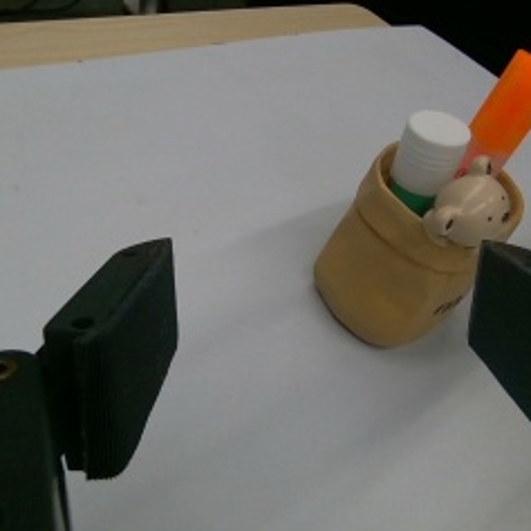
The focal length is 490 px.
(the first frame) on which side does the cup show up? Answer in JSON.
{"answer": "right"}
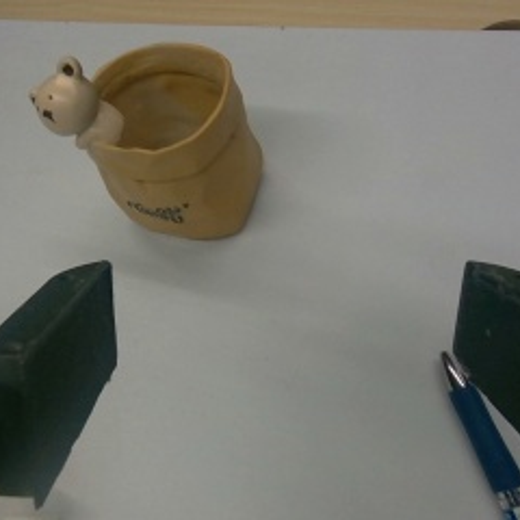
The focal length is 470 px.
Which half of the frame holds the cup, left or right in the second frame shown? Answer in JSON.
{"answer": "left"}
